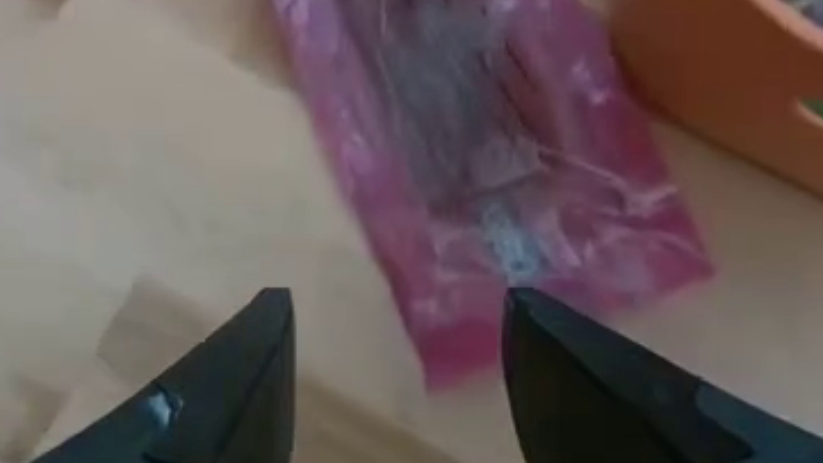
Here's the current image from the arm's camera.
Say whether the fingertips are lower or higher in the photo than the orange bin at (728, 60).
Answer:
lower
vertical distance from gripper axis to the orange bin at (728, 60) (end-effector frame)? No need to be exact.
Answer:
up 0.04 meters
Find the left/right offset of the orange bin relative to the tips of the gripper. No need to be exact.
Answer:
right 0.04 meters
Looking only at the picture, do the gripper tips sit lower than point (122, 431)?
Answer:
no
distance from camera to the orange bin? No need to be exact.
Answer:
0.10 meters
